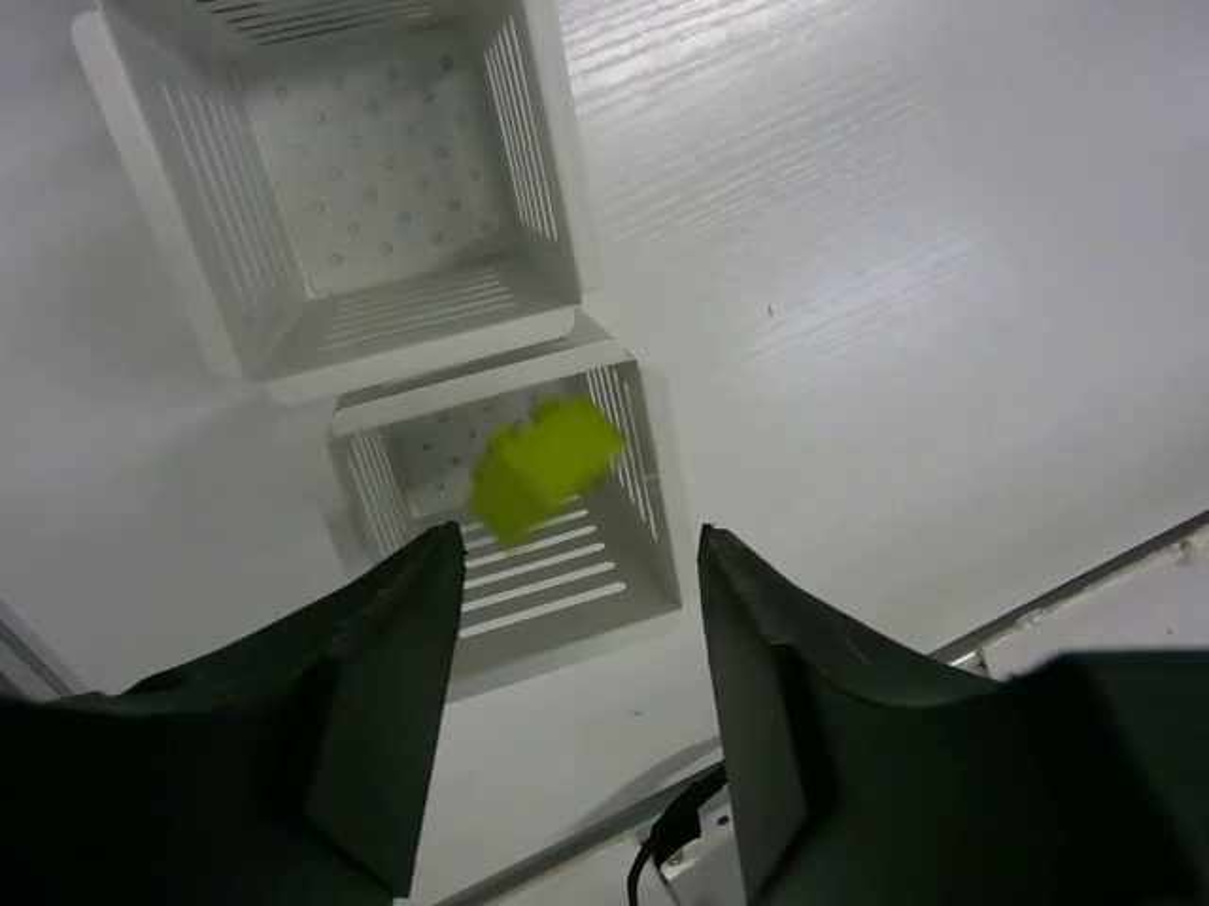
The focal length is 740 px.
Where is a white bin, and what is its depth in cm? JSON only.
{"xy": [354, 168], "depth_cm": 23.7}
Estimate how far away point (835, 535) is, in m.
0.34
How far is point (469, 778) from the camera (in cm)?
34.3
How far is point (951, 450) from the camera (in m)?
0.34
